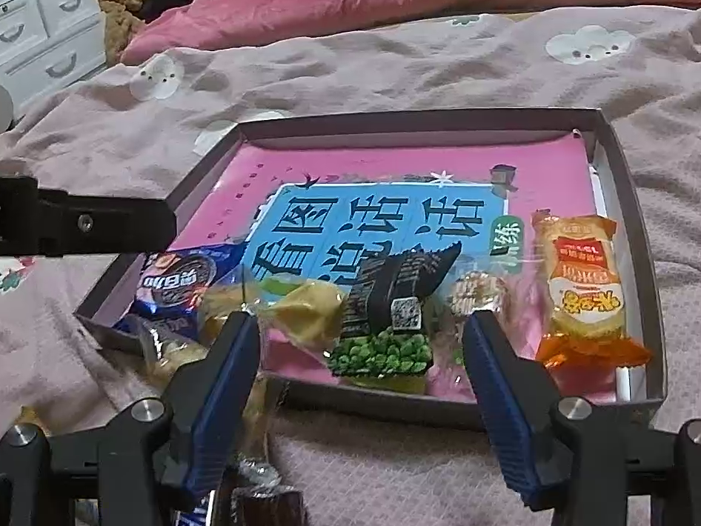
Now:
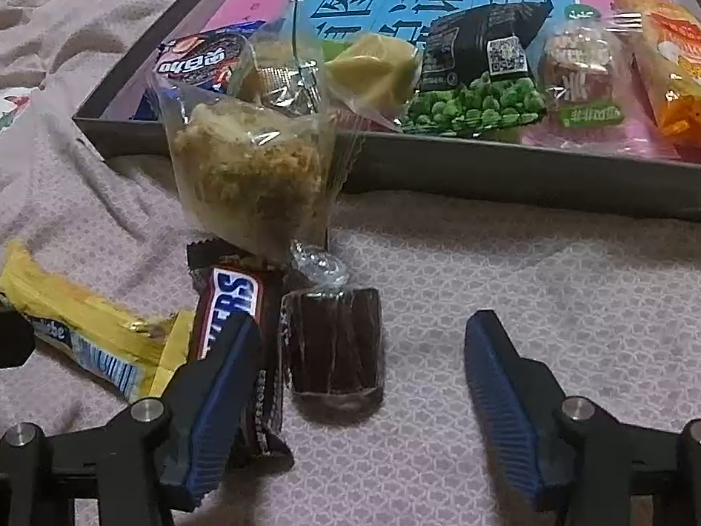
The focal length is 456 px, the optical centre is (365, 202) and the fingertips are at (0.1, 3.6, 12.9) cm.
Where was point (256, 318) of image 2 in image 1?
[216, 501]
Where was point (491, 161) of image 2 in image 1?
[387, 401]
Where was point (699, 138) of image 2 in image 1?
[579, 363]
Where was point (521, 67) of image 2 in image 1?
[416, 325]
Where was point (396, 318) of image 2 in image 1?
[318, 507]
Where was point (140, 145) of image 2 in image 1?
[129, 349]
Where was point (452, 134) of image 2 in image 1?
[365, 372]
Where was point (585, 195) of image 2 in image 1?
[466, 422]
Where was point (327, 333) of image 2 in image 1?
[260, 522]
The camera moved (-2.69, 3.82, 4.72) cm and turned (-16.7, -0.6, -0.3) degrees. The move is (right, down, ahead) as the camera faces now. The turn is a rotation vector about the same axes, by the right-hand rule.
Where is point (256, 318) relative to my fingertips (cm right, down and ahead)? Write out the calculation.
In image 1: (216, 501)
Lens distortion: too large to triangulate
Estimated depth ≈ 13.0 cm
Right of the camera ≈ -3.2 cm
Down from the camera ≈ 3.5 cm
From the fingertips = (right, down, depth) - fingertips = (-3.2, 3.5, 13.0) - (0.1, 3.6, 12.9) = (-3.3, -0.1, 0.1) cm
Would closing now pinch that exact spot? maybe
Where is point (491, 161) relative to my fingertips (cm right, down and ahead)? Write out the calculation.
In image 1: (387, 401)
Lens distortion: small
With the camera's turn undone = (387, 401) rotated by (16.7, 0.6, 0.3) degrees = (389, 257)
Parallax in x = 389 - 491 = -102 px
Pixels from centre = 389 - 365 = 24 px
Depth = (focal length · move right - pixels from centre · move ahead) / parallax = (456 · (-2.69) - 24 · 4.72) / (-102) = (-1226.64 - 113.28) / (-102) = -1339.92 / (-102) = 13.1 cm
Right of the camera = (x - centre x) · depth / focal length = (491 - 365) · 13.1 / 456 = 3.6 cm
Down from the camera = (y - centre y) · depth / focal length = (161 - 202) · 13.1 / 456 = -1.2 cm
From the fingertips = (right, down, depth) - fingertips = (3.6, -1.2, 13.1) - (0.1, 3.6, 12.9) = (3.5, -4.8, 0.2) cm
Would closing now pinch that exact spot? no
